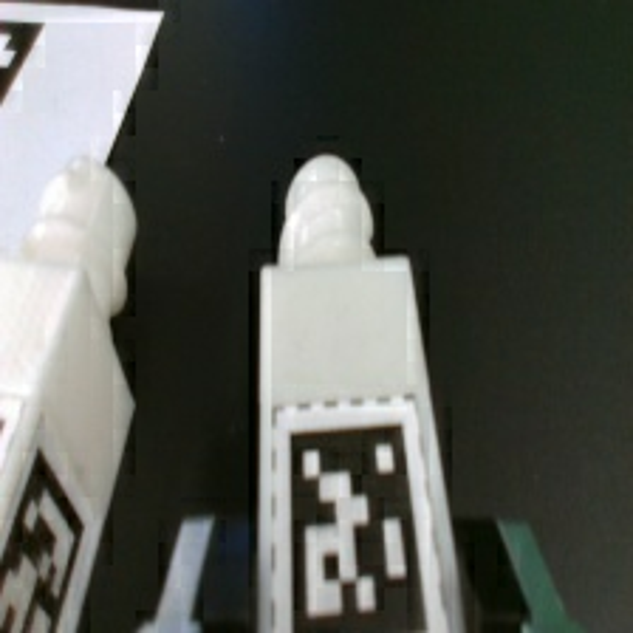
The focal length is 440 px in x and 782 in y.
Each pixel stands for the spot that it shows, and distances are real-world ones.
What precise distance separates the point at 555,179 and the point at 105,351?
13.6 cm

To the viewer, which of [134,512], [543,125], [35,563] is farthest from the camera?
[543,125]

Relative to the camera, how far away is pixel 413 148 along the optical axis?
15.4 centimetres

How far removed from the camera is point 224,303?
130 millimetres

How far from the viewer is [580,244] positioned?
13.5 cm

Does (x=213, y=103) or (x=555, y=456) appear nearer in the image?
(x=555, y=456)

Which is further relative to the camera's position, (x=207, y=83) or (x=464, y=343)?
(x=207, y=83)

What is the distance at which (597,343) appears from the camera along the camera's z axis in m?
0.121

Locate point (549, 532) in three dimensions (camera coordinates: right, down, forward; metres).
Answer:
(0.052, 0.028, 0.102)

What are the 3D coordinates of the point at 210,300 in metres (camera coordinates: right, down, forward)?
(-0.032, -0.002, 0.131)

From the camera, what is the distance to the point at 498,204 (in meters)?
0.142

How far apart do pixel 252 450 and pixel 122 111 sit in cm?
9.8

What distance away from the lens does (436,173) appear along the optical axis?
0.487 feet

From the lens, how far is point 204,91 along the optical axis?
6.65 inches

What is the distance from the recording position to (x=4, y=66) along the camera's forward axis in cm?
17.9

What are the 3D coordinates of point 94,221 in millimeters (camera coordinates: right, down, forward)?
(-56, -13, 112)

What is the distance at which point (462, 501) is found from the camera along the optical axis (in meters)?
0.106

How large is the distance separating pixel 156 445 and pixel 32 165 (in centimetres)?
8.6

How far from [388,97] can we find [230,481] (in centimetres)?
9.9

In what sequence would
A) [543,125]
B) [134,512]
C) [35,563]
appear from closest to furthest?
[35,563], [134,512], [543,125]

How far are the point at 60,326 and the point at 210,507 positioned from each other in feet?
0.130

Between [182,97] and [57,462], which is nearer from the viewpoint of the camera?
[57,462]
